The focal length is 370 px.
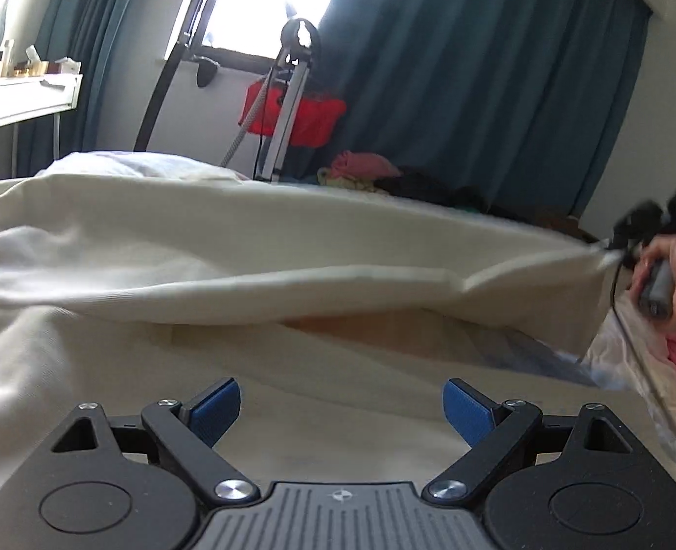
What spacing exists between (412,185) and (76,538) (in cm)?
149.3

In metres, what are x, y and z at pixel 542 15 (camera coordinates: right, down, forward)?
(1.070, -1.395, 1.342)

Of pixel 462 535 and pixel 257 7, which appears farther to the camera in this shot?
pixel 257 7

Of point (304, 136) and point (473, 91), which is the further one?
point (473, 91)

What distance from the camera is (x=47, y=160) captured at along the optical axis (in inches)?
51.64

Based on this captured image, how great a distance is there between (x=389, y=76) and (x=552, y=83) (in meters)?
0.915

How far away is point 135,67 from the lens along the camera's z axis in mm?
1406

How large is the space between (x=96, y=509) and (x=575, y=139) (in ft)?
7.469

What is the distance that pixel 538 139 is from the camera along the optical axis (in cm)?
165.8

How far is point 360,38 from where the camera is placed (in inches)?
56.29

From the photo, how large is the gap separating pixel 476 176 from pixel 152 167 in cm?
163.0

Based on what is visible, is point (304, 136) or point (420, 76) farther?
point (420, 76)

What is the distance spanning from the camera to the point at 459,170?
1.728 metres

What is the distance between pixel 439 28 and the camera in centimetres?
141.2

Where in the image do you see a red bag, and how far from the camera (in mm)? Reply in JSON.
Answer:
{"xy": [310, 116], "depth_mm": 1207}

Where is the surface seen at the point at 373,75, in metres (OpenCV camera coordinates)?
(0.161, -0.934, 1.521)

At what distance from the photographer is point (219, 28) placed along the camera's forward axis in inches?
58.61

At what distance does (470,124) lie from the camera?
5.366 feet
